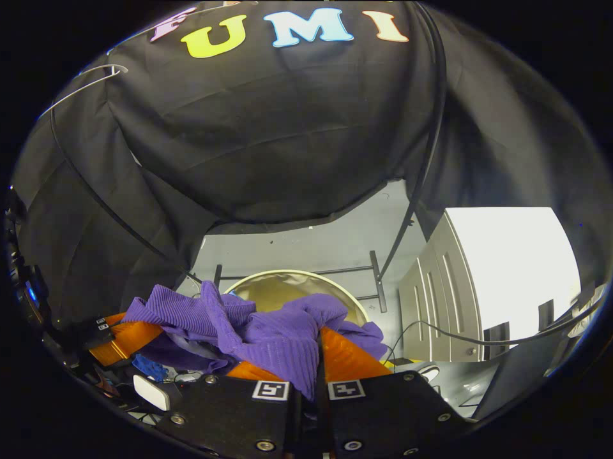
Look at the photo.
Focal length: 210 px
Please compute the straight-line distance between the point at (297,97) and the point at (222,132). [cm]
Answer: 38.0
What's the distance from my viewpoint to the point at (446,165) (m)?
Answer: 0.889
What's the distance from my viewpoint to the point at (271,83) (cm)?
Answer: 64.4
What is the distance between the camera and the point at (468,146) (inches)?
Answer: 25.4
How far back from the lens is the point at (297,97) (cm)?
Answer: 70.7
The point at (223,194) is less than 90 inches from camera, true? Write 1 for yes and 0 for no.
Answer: 1
